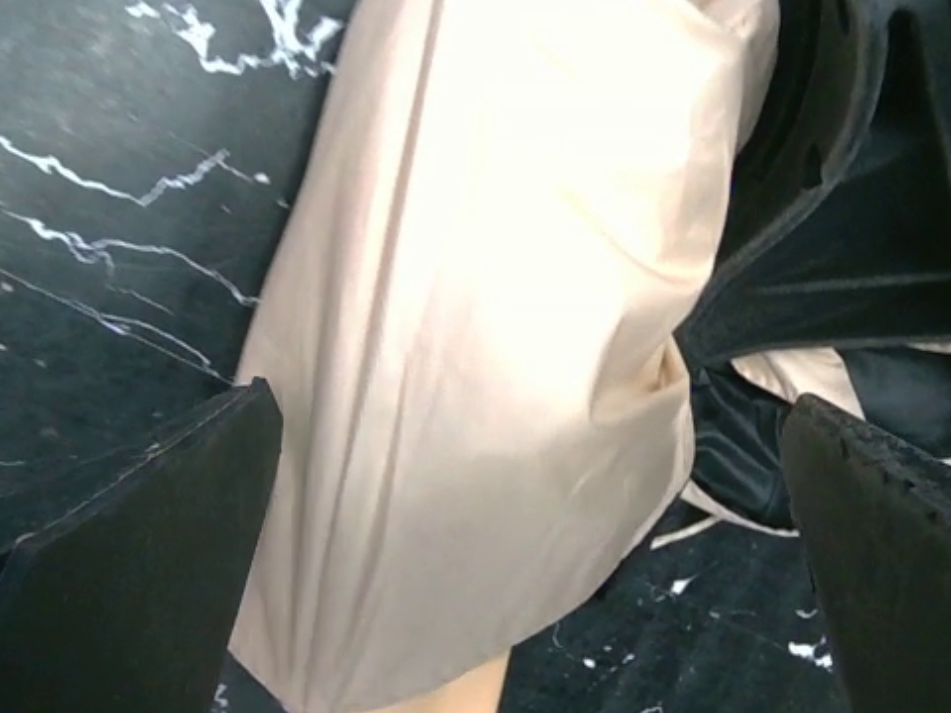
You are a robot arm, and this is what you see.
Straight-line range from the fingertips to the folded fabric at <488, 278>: 2.4 cm.
